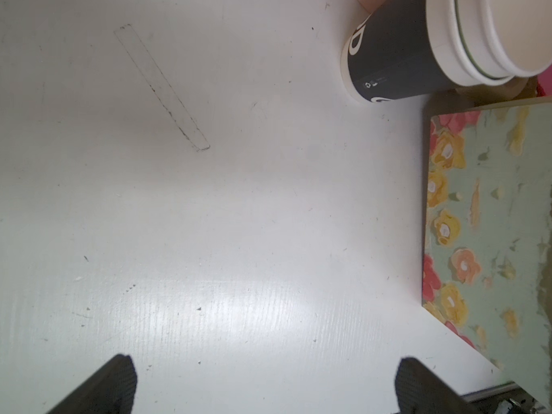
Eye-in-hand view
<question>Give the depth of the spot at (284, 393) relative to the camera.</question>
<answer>0.258 m</answer>
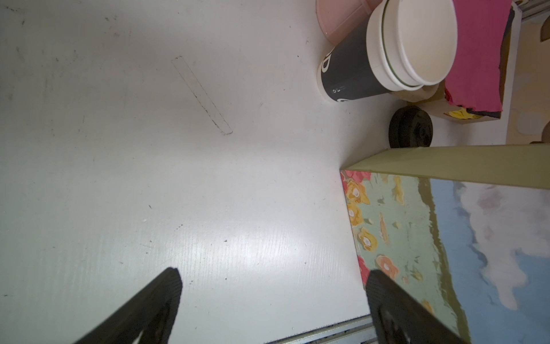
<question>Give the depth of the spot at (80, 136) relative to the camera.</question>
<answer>0.175 m</answer>
